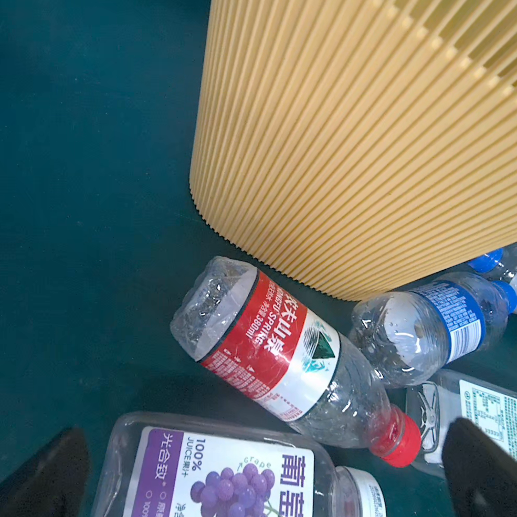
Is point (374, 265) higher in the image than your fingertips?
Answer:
yes
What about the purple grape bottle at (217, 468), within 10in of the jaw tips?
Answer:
yes
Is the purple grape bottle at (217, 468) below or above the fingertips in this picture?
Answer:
below
